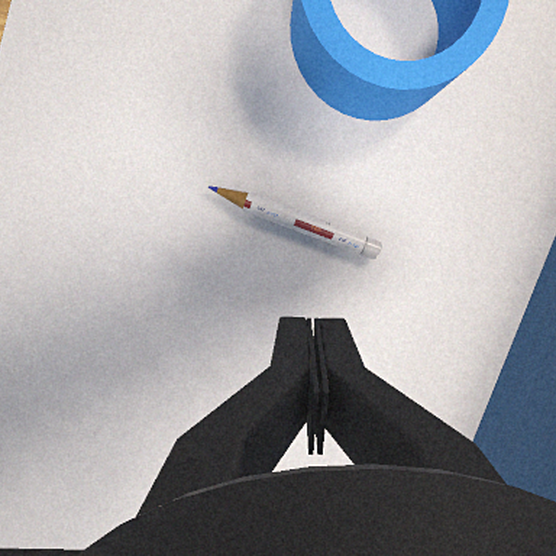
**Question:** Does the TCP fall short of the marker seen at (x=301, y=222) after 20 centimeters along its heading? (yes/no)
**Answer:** no

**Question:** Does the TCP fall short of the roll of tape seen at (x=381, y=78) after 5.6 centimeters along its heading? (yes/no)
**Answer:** yes

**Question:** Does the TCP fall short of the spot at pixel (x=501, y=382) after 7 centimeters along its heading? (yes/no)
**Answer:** yes

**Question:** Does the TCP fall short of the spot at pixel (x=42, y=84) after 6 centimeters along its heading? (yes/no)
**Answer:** yes

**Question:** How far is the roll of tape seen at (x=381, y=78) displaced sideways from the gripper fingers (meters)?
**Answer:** right 0.038

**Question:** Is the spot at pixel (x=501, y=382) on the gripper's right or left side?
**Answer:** right

